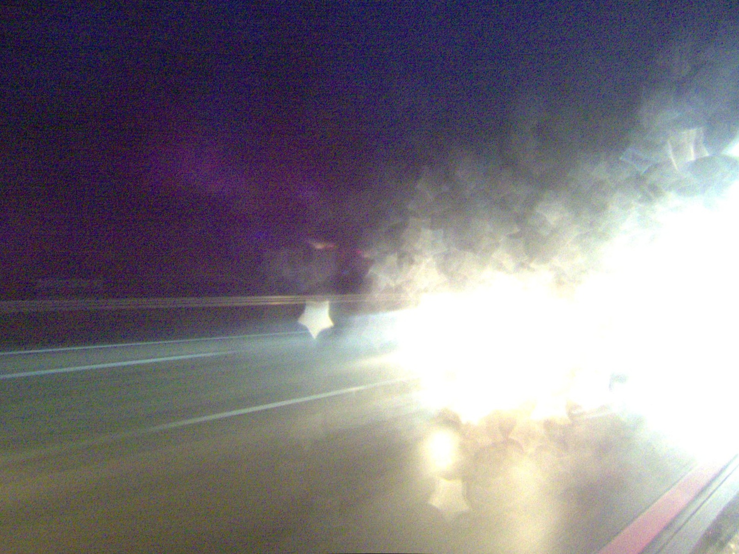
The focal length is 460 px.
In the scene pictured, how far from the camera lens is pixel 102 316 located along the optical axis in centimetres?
1299

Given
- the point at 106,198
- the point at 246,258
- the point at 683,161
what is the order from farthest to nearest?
the point at 683,161 → the point at 246,258 → the point at 106,198

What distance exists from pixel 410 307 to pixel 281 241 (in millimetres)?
21468

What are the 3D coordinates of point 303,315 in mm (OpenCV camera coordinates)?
(-2326, 1291, 16178)

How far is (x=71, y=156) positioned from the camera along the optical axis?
940 inches

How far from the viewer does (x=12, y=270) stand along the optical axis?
17679mm

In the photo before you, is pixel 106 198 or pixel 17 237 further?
pixel 106 198

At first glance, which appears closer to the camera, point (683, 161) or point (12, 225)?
point (12, 225)

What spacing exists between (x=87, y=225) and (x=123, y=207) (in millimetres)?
2910

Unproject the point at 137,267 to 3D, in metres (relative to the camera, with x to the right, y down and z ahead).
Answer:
(-9.62, -0.36, 19.20)

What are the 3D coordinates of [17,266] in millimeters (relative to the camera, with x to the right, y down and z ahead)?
(-13498, -375, 17829)

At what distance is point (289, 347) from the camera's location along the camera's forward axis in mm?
9272

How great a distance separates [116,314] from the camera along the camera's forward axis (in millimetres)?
13266

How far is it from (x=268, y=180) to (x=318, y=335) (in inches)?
1330

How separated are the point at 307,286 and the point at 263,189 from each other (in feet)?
59.2

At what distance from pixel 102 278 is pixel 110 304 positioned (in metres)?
0.76

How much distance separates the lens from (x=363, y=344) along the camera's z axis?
9627 millimetres

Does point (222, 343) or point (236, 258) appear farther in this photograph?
point (236, 258)

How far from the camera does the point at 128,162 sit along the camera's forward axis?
62.2 feet

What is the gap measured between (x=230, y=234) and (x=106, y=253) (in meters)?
21.3

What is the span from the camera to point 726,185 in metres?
57.4

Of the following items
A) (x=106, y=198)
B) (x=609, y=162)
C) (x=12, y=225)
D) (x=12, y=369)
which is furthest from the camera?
(x=609, y=162)

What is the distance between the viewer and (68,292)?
41.3 feet
